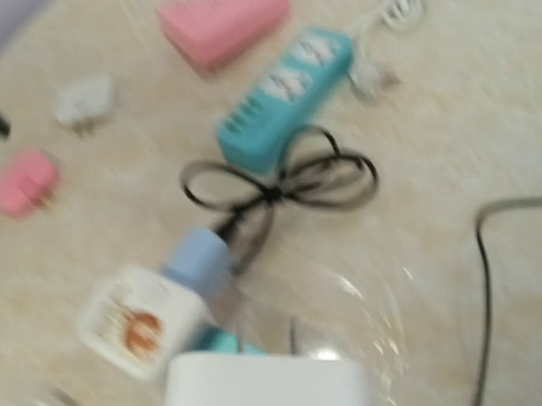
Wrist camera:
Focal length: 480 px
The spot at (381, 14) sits 475 mm from the camera.
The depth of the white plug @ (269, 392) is 85 mm.
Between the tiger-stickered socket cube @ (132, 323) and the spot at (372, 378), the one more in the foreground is the tiger-stickered socket cube @ (132, 323).
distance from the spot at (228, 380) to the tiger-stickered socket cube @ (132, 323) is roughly 176 mm
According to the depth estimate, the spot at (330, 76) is 424 mm from the camera.
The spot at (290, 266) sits 350 mm from the camera.
